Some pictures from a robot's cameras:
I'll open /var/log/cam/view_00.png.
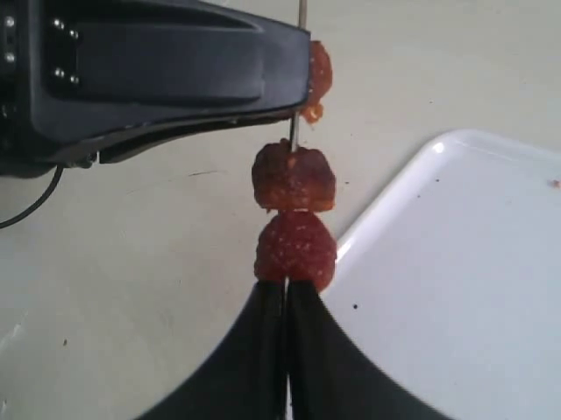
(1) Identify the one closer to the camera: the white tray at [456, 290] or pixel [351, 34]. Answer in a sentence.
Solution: When the white tray at [456, 290] and pixel [351, 34] are compared by distance to the camera, the closer is the white tray at [456, 290].
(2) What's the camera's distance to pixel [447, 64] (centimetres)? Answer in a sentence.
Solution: Measured from the camera, pixel [447, 64] is 40 centimetres away.
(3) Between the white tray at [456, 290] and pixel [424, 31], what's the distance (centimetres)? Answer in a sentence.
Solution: The distance of the white tray at [456, 290] from pixel [424, 31] is about 29 centimetres.
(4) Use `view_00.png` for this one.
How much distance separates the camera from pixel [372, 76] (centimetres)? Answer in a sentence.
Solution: The depth of pixel [372, 76] is 45 centimetres.
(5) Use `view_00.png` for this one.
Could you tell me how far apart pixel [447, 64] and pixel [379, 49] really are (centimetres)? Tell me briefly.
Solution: Straight-line distance, pixel [447, 64] to pixel [379, 49]: 9 centimetres.
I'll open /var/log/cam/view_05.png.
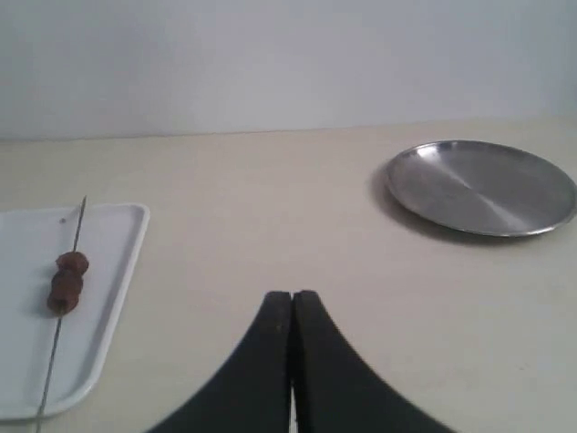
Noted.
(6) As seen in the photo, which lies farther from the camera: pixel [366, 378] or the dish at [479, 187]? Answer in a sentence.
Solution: For pixel [366, 378] versus the dish at [479, 187], the deeper object is the dish at [479, 187].
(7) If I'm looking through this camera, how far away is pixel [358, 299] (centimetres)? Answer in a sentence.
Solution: Pixel [358, 299] lies at roughly 39 centimetres from the camera.
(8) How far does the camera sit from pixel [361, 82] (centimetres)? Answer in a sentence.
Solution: Measured from the camera, pixel [361, 82] is 63 centimetres away.
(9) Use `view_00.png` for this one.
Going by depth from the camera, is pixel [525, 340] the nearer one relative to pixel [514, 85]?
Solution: yes
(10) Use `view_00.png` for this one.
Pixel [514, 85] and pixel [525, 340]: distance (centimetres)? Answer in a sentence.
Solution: The 3D distance between pixel [514, 85] and pixel [525, 340] comes to 21 centimetres.
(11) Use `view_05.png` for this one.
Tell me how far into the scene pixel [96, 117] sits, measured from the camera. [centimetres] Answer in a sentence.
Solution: From the lens, pixel [96, 117] is about 67 centimetres away.
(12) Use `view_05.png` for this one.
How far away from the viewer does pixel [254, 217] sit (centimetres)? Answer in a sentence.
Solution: The depth of pixel [254, 217] is 50 centimetres.
